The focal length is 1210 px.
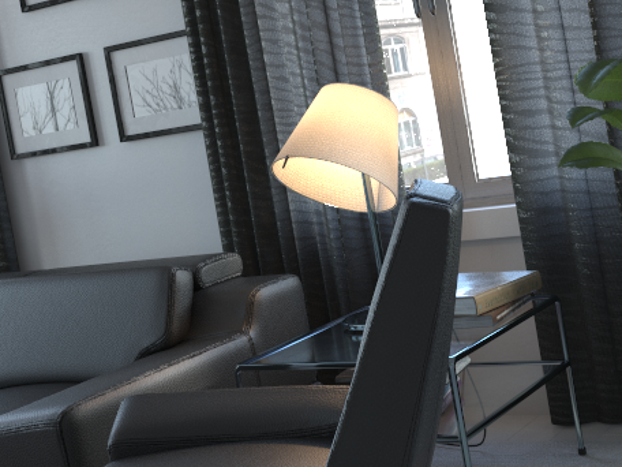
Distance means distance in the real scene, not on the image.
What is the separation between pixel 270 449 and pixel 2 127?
8.34ft

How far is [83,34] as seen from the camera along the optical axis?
13.7 feet

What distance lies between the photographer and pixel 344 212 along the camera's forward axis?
11.5 ft

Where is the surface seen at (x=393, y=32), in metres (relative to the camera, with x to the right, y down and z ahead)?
(0.24, -0.60, 3.56)

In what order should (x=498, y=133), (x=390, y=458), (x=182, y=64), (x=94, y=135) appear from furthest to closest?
(x=94, y=135) → (x=182, y=64) → (x=498, y=133) → (x=390, y=458)

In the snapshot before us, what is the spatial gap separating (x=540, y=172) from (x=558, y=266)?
0.26 m

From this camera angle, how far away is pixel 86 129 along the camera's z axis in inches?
167

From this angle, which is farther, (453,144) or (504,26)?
(453,144)

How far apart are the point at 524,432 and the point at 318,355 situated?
803 mm

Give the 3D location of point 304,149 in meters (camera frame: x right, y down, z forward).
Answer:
(-0.01, -0.20, 2.86)

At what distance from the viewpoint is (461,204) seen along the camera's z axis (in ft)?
6.57

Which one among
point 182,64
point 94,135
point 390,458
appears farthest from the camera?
point 94,135

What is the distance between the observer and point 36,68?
4316 mm

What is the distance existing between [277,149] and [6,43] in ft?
4.22

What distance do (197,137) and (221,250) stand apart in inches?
14.9

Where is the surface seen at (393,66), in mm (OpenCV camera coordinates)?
(246, -499, 3580)

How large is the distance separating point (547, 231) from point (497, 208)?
0.67 ft

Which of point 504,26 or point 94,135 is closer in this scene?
point 504,26

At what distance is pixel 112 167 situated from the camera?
13.8 feet

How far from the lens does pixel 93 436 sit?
2.68m

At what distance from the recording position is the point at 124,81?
4.09 m

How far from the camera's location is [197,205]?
4033 millimetres

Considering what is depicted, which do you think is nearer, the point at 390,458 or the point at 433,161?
the point at 390,458
